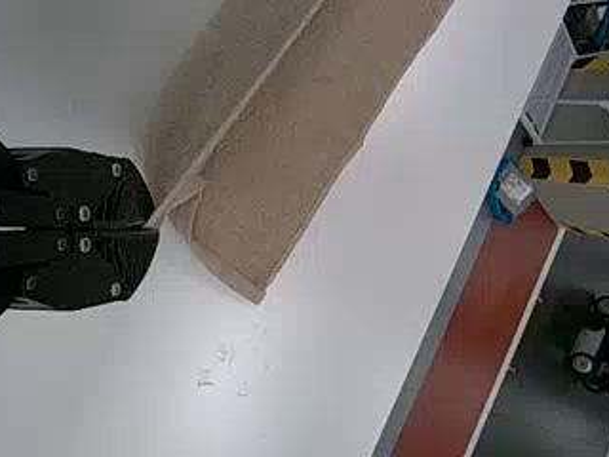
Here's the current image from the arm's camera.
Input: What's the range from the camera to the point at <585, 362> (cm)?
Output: 339.9
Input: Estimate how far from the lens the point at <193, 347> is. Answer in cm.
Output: 38.0
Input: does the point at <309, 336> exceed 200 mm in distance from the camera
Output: yes
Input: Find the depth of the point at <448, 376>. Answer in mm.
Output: 2321
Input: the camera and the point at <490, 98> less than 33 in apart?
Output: yes
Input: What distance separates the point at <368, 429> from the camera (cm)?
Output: 57.1
